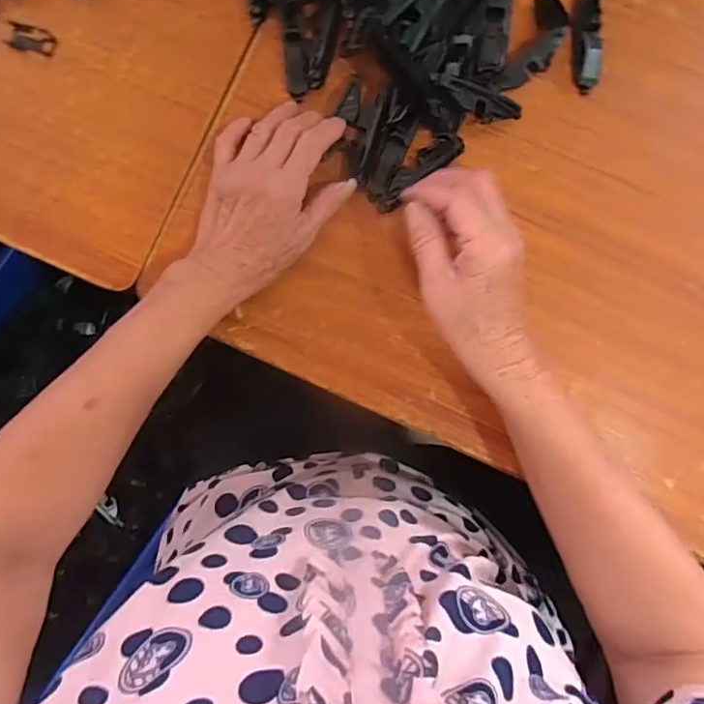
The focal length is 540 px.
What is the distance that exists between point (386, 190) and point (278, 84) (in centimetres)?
12.4

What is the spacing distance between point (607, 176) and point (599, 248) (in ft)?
0.18

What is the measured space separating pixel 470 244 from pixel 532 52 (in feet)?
0.64

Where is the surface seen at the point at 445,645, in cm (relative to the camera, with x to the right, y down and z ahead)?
(4.2, 13.3, 27.4)

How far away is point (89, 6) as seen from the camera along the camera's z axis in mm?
405

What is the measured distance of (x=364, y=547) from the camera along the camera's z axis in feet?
1.16

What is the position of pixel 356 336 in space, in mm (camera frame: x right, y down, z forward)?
(3, -15, 415)

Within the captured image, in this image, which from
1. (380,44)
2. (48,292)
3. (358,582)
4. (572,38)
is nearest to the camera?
(358,582)

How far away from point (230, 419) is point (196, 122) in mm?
429

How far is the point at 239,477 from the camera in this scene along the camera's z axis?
491 millimetres

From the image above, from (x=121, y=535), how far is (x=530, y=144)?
676 mm

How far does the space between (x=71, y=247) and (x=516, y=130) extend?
36.2 centimetres

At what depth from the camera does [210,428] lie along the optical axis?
74.1cm

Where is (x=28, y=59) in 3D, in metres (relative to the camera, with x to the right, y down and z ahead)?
(-0.268, -0.242, 0.407)

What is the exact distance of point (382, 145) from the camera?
39.5 cm

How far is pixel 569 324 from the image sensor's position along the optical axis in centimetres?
41.4

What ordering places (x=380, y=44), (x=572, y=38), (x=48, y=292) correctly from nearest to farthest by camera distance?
(x=380, y=44) → (x=572, y=38) → (x=48, y=292)

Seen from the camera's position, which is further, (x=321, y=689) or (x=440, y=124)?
(x=440, y=124)

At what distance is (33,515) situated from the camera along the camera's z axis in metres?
0.30

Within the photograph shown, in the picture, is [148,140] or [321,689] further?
[148,140]

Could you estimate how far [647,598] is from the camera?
0.35 meters

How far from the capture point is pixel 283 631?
0.28 m

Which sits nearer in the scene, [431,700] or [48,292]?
[431,700]
